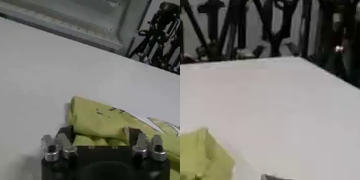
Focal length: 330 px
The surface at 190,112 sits 45.0 cm from the camera.
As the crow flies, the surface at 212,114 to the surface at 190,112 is 3.2 cm.
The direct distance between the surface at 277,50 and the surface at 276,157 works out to 109.0 cm.
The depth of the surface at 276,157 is 35.1 cm.
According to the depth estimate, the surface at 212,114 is 44.7 cm from the camera.
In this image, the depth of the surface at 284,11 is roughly 148.2 cm.
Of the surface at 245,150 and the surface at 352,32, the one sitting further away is the surface at 352,32.
